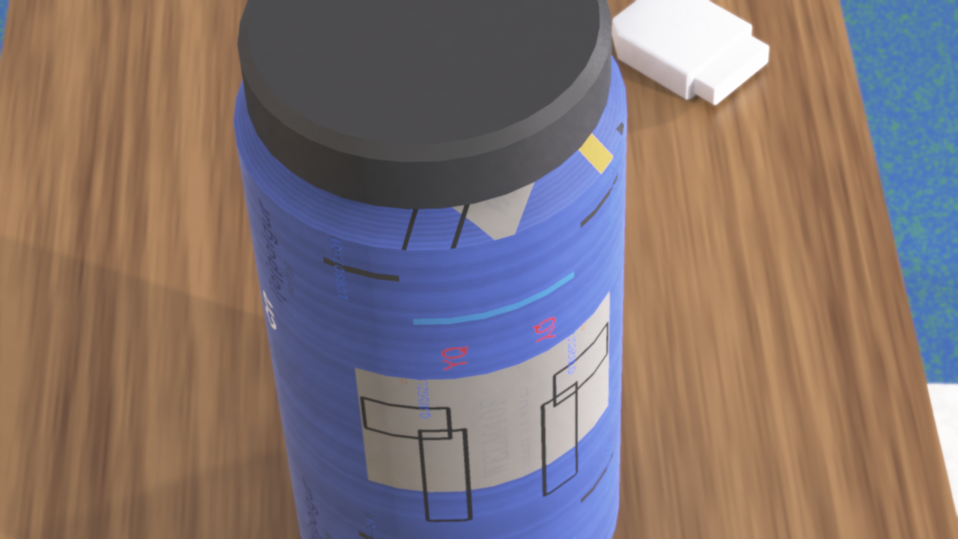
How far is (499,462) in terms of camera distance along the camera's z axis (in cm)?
41.3

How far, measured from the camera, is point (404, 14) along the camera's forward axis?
376 mm

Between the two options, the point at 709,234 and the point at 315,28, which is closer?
the point at 315,28

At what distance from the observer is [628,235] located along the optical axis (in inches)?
21.04

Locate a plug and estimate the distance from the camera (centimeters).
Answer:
[688, 46], 56.4 centimeters

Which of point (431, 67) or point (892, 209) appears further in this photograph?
point (892, 209)

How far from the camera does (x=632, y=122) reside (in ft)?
1.837

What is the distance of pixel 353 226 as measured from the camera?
36.9 centimetres

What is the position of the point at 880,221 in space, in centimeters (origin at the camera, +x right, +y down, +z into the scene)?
(9.6, -1.2, 53.5)

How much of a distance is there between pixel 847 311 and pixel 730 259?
3.1 cm

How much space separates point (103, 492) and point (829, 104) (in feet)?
0.677

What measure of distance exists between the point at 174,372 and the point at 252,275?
33mm

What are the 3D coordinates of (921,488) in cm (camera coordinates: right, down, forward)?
(9.6, 4.7, 48.2)

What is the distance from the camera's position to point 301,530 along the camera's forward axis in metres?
0.467

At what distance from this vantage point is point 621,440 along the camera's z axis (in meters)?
0.493

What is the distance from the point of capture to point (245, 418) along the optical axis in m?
0.501

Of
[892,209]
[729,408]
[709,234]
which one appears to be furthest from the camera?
[892,209]

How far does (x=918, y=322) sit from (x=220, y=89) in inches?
52.82
